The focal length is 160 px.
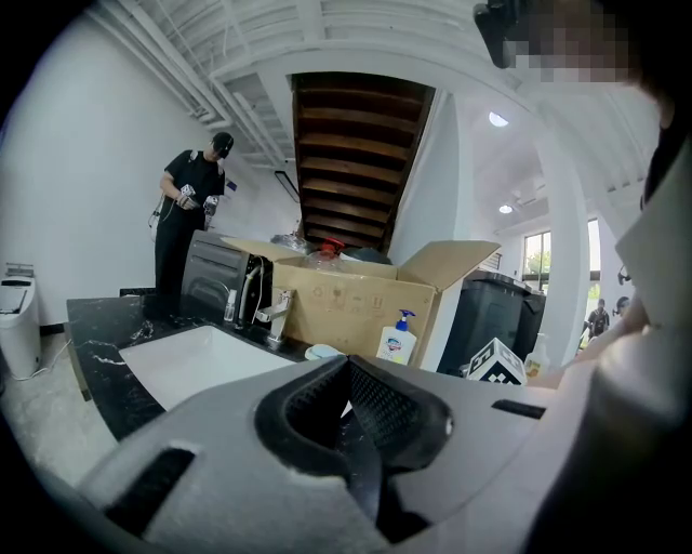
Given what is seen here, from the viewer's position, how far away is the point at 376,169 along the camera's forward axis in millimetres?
1655

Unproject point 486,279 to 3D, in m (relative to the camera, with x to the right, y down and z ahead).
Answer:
(0.801, 0.028, 0.765)

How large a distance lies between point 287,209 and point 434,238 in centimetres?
347.9

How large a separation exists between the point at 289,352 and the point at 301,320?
11.1cm

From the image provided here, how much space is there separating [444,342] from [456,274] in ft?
1.41

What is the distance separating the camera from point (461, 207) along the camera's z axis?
27.51 inches

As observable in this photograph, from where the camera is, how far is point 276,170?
255.5cm

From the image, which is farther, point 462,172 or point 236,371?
point 462,172

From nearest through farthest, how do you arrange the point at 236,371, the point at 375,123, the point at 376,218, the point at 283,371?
1. the point at 283,371
2. the point at 236,371
3. the point at 375,123
4. the point at 376,218

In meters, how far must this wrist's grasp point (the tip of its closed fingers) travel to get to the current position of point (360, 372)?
0.02

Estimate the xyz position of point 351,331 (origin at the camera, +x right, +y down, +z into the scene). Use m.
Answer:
(0.019, 0.176, 0.490)

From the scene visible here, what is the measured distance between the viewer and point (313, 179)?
1951 millimetres

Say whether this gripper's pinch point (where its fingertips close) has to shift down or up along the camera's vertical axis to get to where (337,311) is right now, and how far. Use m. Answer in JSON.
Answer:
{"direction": "down", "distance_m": 0.057}

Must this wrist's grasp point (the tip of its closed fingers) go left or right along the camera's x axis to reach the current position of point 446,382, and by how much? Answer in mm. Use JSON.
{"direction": "right", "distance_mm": 40}

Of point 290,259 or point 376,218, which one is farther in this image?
point 376,218

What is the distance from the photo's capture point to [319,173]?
1.86 meters

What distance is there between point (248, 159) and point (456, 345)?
3.82 meters

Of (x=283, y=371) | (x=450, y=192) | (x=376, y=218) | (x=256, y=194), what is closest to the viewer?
(x=283, y=371)

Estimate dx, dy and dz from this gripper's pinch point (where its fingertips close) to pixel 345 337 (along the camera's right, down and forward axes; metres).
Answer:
(-0.009, 0.144, 0.387)

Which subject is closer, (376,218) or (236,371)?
(236,371)

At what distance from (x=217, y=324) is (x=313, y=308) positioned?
0.33m

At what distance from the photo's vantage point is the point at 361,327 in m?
0.48

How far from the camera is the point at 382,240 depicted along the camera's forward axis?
2.46 meters

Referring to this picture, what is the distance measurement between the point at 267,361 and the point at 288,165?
10.403 ft

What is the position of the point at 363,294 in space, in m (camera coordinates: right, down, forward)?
(0.053, 0.058, 0.470)

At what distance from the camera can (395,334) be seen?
0.40 m

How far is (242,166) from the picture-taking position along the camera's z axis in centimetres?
230.7
